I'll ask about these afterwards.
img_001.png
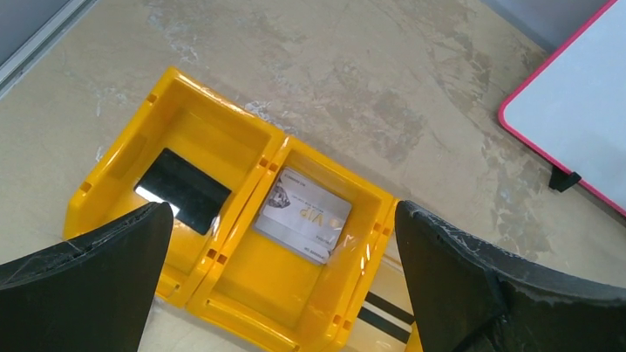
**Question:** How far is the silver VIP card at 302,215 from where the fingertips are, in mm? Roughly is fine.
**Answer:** 250 mm

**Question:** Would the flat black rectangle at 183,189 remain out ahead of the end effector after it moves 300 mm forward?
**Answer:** no

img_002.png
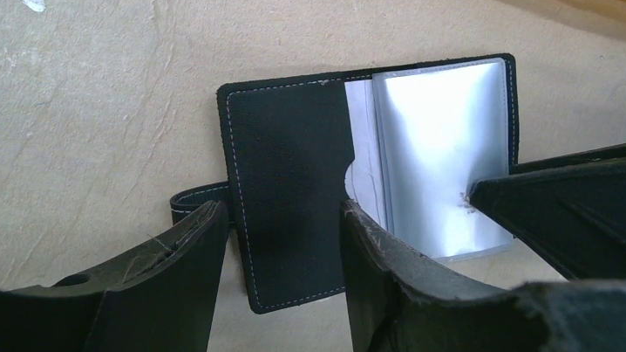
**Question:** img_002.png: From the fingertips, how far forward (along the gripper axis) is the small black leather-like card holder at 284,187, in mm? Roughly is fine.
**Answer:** 18 mm

